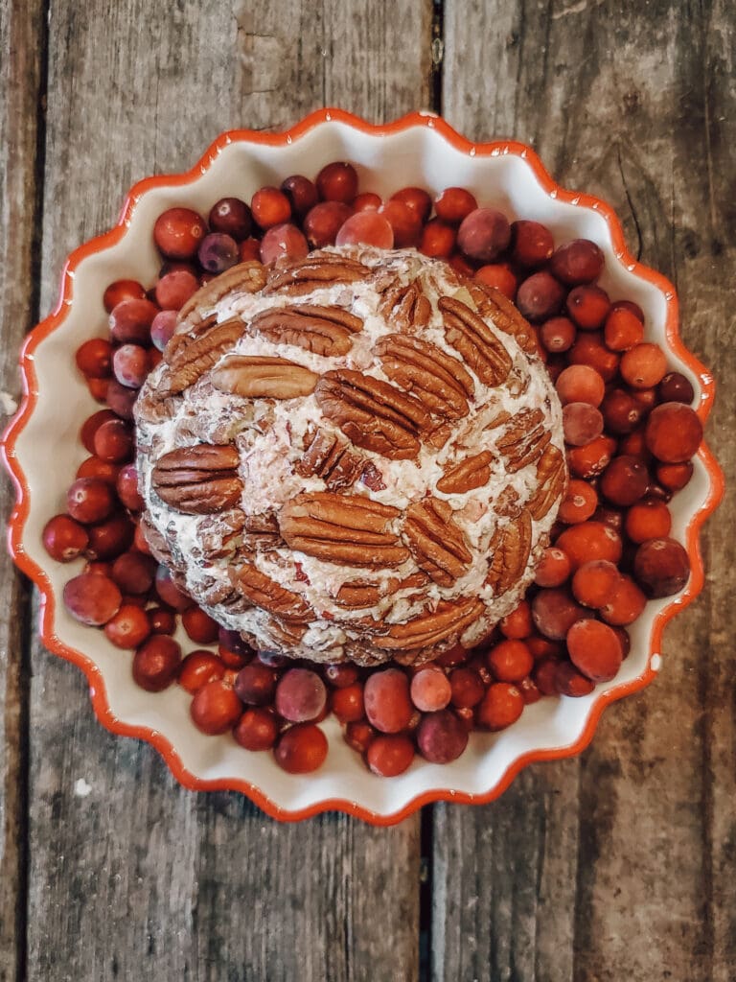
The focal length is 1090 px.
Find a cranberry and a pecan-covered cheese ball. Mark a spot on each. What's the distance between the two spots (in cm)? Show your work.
Cranberry: at (387, 700), depth ≈ 30.1 cm
Pecan-covered cheese ball: at (351, 455), depth ≈ 26.3 cm
Gap in the image plane ≈ 6.7 cm
Depth gap = 30.1 - 26.3 = 3.8 cm
Distance = sqrt(gap in the image plane^2 + depth gap^2) = sqrt(6.7^2 + 3.8^2) = 7.7 cm
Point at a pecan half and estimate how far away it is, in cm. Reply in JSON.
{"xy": [342, 529], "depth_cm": 26.3}
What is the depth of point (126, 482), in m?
0.310
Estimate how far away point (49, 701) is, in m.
0.333
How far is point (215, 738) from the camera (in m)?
0.309
